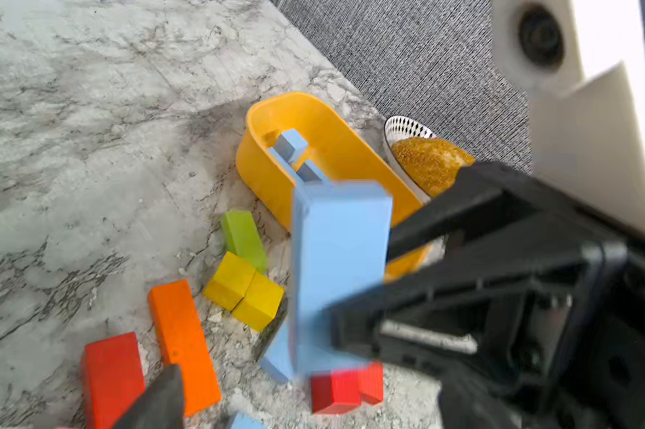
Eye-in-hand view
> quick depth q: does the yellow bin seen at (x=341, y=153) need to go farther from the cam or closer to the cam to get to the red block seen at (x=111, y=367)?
closer
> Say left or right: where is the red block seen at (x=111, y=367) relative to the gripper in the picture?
left
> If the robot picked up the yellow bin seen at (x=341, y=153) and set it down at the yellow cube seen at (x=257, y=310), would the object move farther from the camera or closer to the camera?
closer
